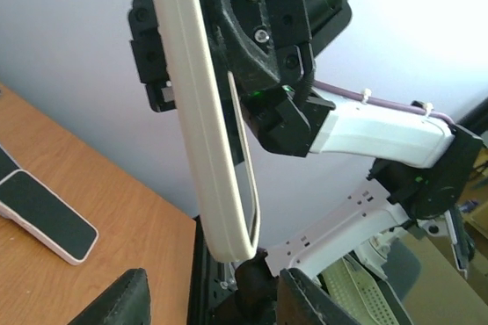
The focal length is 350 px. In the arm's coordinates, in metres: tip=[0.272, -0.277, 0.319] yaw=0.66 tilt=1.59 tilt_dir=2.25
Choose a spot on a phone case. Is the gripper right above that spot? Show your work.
Phone case: pixel (2, 207)
Going straight down, the gripper lands at: (212, 290)
Gap right in the picture ~ -0.112 m
Gap up in the picture ~ 0.293 m
Picture right, in the arm's axes = (cos(yaw), sin(yaw)) = (cos(0.66), sin(0.66)) = (0.790, 0.613)
Picture up, in the arm's axes = (-sin(yaw), cos(yaw)) = (-0.613, 0.790)
Move = gap right * picture right + gap up * picture up = -0.112 * (0.790, 0.613) + 0.293 * (-0.613, 0.790) = (-0.268, 0.163) m
Target = tip + move = (0.272, -0.277) + (-0.268, 0.163) = (0.004, -0.114) m
Distance to move = sqrt((-0.268)**2 + 0.163**2) = 0.314 m
Lined up (within 0.02 m)? 0.314 >= 0.02, so no
